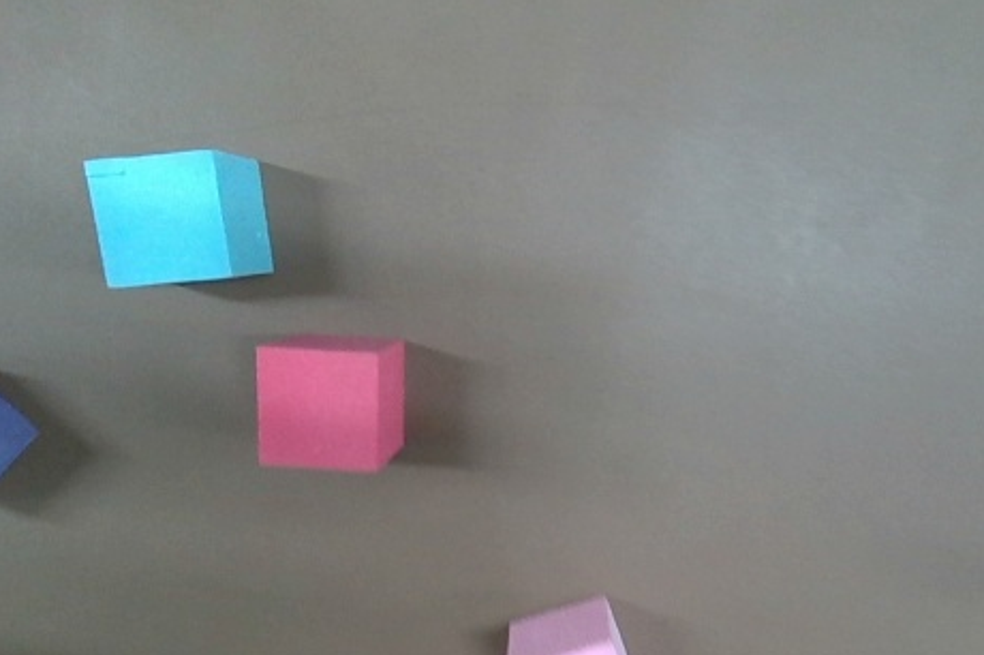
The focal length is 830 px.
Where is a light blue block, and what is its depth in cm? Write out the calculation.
Position in the image: (176, 215)
Edge pixels: (174, 152), (184, 280)
Apparent size = sqrt((184 - 174)**2 + (280 - 152)**2) = 128 px
True size ~ 5.8 cm
Depth = focal length * true size / apparent size = 830 * 5.8 / 128 = 37.6 cm
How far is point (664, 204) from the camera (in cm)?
44.0
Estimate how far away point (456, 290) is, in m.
0.450
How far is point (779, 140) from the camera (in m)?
0.432
